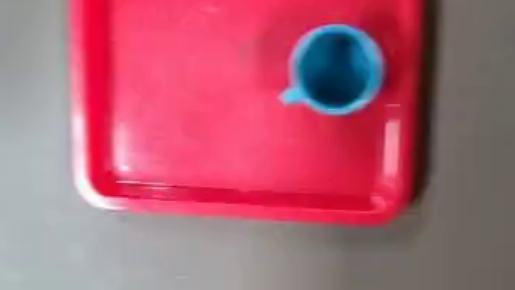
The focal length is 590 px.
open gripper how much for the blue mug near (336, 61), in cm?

8.3 cm

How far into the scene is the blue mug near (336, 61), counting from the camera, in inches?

21.8 in

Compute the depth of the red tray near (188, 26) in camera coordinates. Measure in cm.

58.3 cm

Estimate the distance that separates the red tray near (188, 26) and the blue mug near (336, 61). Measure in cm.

15.4 cm

